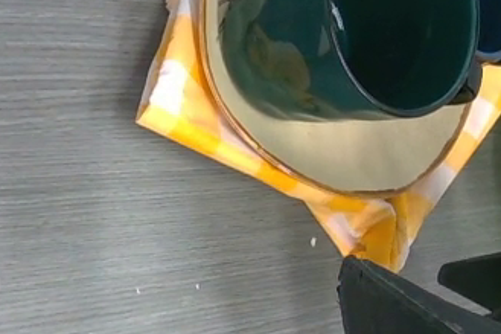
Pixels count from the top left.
If the tan plate near (x=331, y=153) were slid straight up to the top edge of the photo, would it still be in the left half? No.
Suppose the picture is shown in a mirror. Does the tan plate near (x=331, y=153) then appear on the left? Yes.
